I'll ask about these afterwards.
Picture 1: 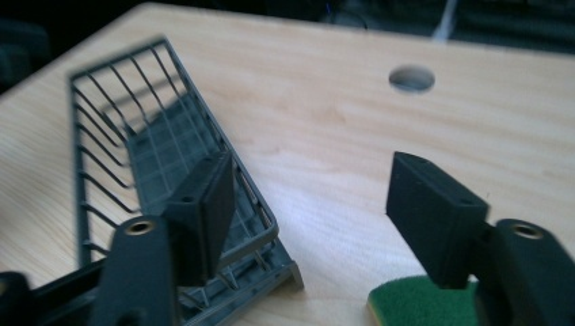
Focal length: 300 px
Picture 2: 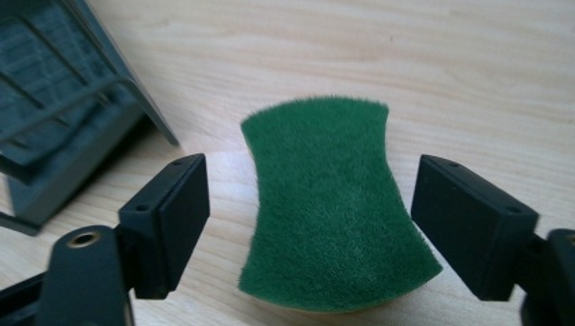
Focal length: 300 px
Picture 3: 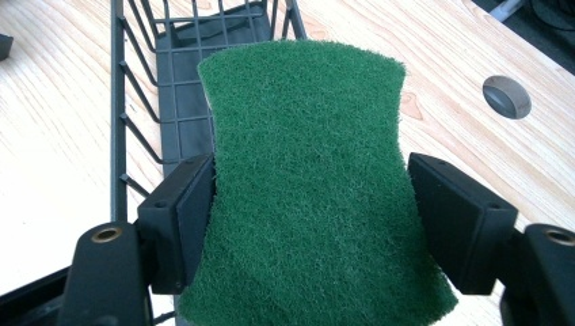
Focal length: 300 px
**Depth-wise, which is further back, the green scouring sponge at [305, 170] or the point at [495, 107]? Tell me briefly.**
I think the point at [495, 107].

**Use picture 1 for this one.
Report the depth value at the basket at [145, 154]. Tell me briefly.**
The depth is 299 millimetres.

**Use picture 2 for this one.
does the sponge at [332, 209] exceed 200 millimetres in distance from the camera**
Nope

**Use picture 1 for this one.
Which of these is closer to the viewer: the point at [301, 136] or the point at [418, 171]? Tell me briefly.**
The point at [418, 171] sits closer.

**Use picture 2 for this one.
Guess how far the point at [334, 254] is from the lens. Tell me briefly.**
114 millimetres.

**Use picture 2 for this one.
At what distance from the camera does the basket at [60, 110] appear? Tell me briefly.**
That's 126 millimetres.

